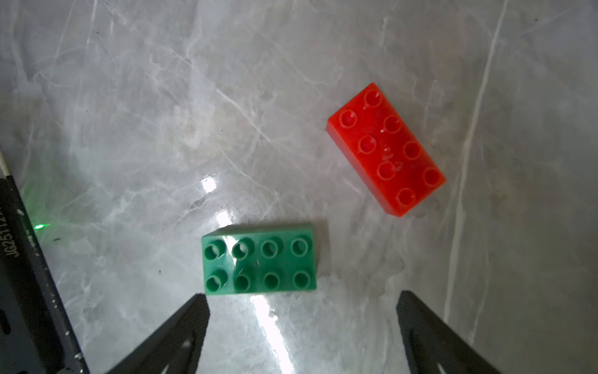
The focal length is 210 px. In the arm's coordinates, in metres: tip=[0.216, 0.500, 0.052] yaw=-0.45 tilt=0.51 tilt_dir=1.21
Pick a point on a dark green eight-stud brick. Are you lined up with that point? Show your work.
Dark green eight-stud brick: at (258, 260)
Spot straight below the gripper: (300, 288)
Error right in the picture ≈ -0.024 m
Error up in the picture ≈ 0.014 m
Picture right, in the arm's axes = (cos(yaw), sin(yaw)) = (cos(-0.45), sin(-0.45)) = (0.900, -0.435)
Picture up, in the arm's axes = (-sin(yaw), cos(yaw)) = (0.435, 0.900)
Move = error right × picture right + error up × picture up = -0.024 × (0.900, -0.435) + 0.014 × (0.435, 0.900) = (-0.016, 0.023) m
New position = tip + move = (0.216, 0.500) + (-0.016, 0.023) = (0.200, 0.523) m
Length of the move = √((-0.016)² + 0.023²) = 0.028 m
Lined up (within 0.02 m)? 0.028 ≥ 0.02, so no
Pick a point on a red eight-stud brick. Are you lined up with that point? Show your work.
Red eight-stud brick: at (387, 148)
Spot straight below the gripper: (300, 288)
Error right in the picture ≈ 0.047 m
Error up in the picture ≈ 0.071 m
Picture right, in the arm's axes = (cos(yaw), sin(yaw)) = (cos(-0.45), sin(-0.45)) = (0.900, -0.435)
Picture up, in the arm's axes = (-sin(yaw), cos(yaw)) = (0.435, 0.900)
Move = error right × picture right + error up × picture up = 0.047 × (0.900, -0.435) + 0.071 × (0.435, 0.900) = (0.073, 0.043) m
New position = tip + move = (0.216, 0.500) + (0.073, 0.043) = (0.289, 0.543) m
Length of the move = √(0.073² + 0.043²) = 0.085 m
Lined up (within 0.02 m)? 0.085 ≥ 0.02, so no
